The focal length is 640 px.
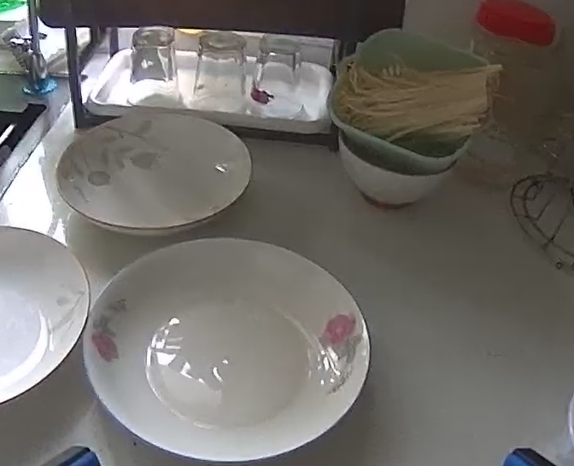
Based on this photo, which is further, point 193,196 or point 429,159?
point 193,196

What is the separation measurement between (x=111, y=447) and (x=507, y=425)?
0.29m

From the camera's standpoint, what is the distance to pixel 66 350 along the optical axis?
42.9cm

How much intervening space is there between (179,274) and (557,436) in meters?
0.33

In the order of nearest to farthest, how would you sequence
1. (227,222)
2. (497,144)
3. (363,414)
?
(363,414)
(227,222)
(497,144)

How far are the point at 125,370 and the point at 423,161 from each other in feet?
1.00

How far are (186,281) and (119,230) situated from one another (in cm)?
7.9

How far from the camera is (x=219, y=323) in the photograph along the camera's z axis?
0.50m

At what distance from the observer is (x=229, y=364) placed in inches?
18.49

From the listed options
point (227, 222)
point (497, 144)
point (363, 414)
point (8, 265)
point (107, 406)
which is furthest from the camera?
point (497, 144)

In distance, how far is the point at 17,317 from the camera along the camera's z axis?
484 mm

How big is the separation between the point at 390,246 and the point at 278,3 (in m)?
0.27

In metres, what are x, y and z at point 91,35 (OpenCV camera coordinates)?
(-0.224, -0.233, 0.695)

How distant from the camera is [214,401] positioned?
0.44 metres

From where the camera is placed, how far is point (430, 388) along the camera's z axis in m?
0.48

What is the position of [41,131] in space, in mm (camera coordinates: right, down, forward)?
(-278, -120, 687)

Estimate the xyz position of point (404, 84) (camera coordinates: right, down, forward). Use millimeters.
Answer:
(107, -139, 577)

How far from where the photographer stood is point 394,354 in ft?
1.64

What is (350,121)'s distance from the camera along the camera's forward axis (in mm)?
596

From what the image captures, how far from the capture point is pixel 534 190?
684 millimetres

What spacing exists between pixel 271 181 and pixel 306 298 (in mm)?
182

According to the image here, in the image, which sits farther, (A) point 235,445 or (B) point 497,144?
(B) point 497,144

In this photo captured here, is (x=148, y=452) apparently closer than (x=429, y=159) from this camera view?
Yes
